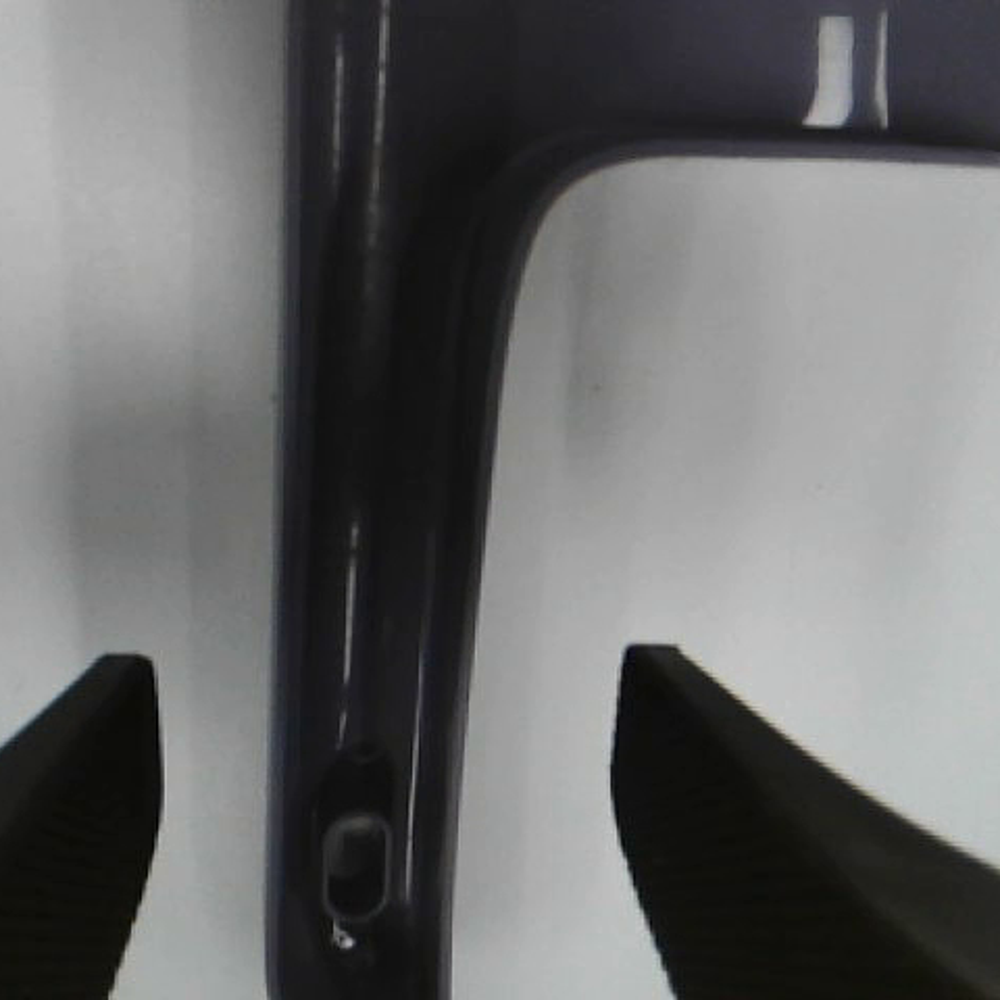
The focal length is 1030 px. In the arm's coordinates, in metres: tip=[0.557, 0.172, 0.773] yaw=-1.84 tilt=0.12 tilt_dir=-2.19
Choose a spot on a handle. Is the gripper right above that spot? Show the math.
Handle: at (373, 519)
Spot straight below the gripper: (344, 538)
Error right in the picture ≈ 0.004 m
Error up in the picture ≈ 0.003 m
Picture right, in the arm's axes = (cos(yaw), sin(yaw)) = (cos(-1.84), sin(-1.84)) = (-0.266, -0.964)
Picture up, in the arm's axes = (-sin(yaw), cos(yaw)) = (0.964, -0.266)
Move = error right × picture right + error up × picture up = 0.004 × (-0.266, -0.964) + 0.003 × (0.964, -0.266) = (0.002, -0.005) m
New position = tip + move = (0.557, 0.172) + (0.002, -0.005) = (0.559, 0.167) m
Length of the move = √(0.002² + (-0.005)²) = 0.005 m
Lined up (within 0.02 m)? 0.005 < 0.02, so yes
